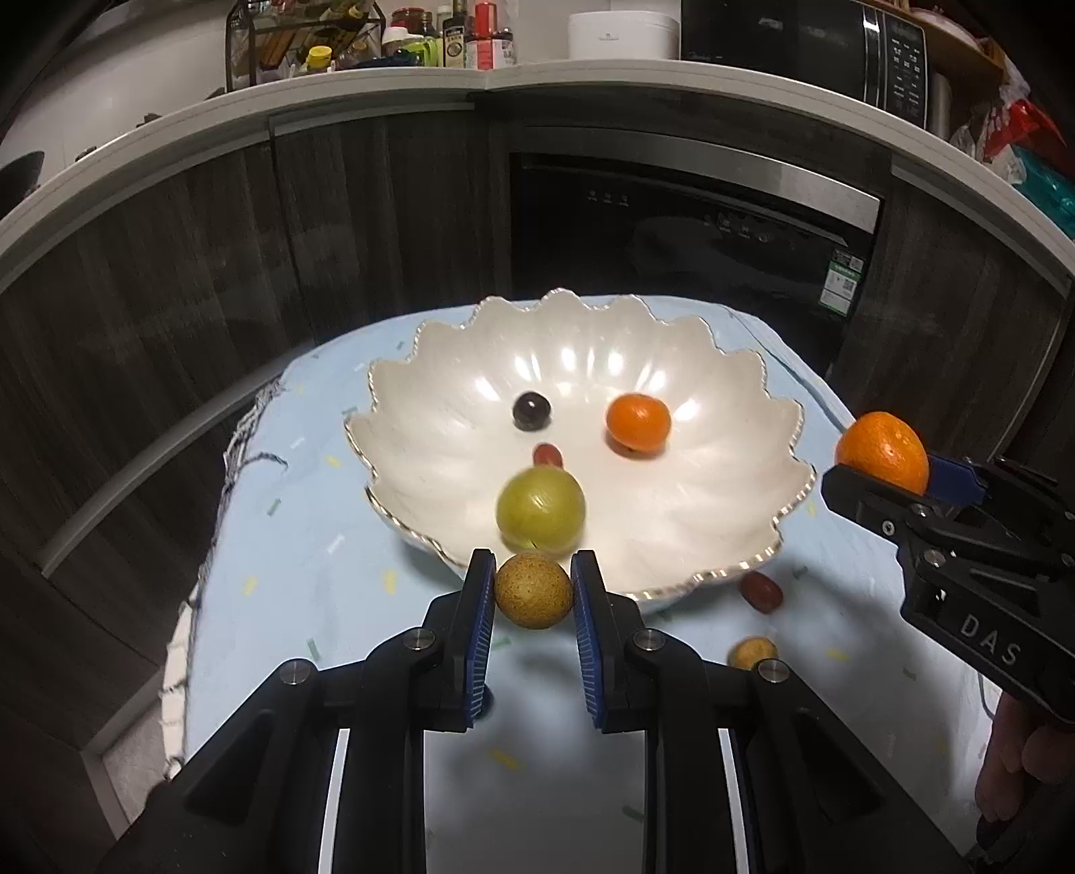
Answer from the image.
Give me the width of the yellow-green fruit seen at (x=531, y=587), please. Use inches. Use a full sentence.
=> Measured across, the yellow-green fruit seen at (x=531, y=587) comes to 0.9 in.
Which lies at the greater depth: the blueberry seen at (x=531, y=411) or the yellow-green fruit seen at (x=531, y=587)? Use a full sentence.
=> Of the pair the blueberry seen at (x=531, y=411) and the yellow-green fruit seen at (x=531, y=587), the one farther out is the blueberry.
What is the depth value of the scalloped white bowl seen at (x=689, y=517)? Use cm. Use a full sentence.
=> From the viewpoint of this photo, the scalloped white bowl seen at (x=689, y=517) is 24.2 cm away.
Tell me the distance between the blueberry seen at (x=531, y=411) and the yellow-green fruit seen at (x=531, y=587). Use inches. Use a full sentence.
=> Going straight from the blueberry seen at (x=531, y=411) to the yellow-green fruit seen at (x=531, y=587) covers 7.8 in.
